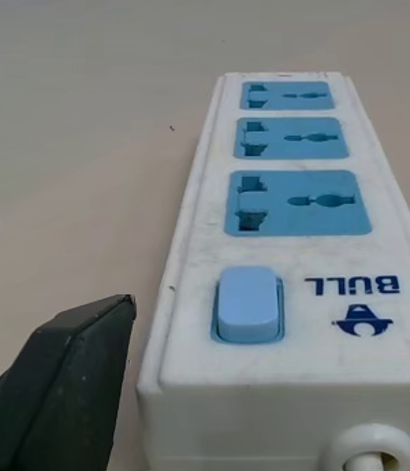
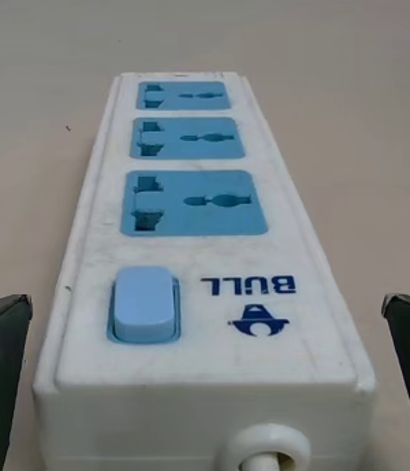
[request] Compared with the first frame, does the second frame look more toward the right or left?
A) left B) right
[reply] B
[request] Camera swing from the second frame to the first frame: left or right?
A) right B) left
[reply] B
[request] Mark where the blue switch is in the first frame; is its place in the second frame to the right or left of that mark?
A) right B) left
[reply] B
